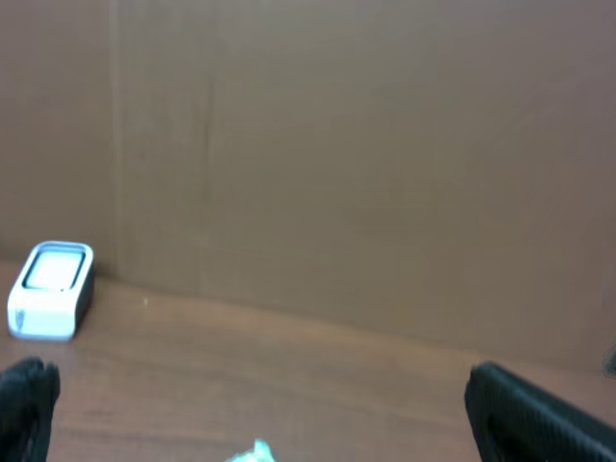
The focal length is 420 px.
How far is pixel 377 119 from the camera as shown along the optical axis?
0.558 m

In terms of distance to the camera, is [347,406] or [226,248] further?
[226,248]

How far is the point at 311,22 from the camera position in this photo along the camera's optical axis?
51.3cm

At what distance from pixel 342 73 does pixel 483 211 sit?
0.890 feet

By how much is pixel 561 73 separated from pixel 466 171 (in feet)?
0.498

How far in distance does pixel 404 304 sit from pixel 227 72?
43.5cm

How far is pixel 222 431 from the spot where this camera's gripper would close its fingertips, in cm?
43.9

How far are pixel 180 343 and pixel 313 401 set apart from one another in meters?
0.207

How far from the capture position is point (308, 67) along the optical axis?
21.08 inches

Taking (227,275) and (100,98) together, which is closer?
(100,98)

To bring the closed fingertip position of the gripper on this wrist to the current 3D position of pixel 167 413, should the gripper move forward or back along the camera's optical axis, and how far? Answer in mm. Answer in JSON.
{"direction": "forward", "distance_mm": 388}

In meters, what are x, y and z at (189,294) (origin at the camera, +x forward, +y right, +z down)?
(0.698, -0.204, 0.109)

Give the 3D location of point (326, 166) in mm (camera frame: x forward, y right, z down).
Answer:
(588, 25, -91)

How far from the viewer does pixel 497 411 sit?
0.087m

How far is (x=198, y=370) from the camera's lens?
0.553 meters

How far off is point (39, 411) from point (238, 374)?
502 millimetres

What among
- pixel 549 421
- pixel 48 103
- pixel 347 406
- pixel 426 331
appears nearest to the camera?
pixel 549 421

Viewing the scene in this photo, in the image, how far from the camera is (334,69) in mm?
535

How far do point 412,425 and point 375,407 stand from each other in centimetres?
4.9

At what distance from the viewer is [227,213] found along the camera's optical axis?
63.1 centimetres

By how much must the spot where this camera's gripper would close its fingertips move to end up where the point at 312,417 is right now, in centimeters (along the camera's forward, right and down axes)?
(42.4, 1.4, 19.7)

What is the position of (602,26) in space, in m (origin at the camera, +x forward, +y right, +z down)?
(0.502, 0.333, -0.233)

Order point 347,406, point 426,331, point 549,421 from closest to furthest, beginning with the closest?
1. point 549,421
2. point 347,406
3. point 426,331

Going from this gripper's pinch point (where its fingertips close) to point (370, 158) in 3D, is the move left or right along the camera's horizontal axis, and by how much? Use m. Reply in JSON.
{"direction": "right", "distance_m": 0.093}

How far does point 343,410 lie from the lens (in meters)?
0.538

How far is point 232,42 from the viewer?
52.9 cm

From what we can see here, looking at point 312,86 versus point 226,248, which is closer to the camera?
point 312,86
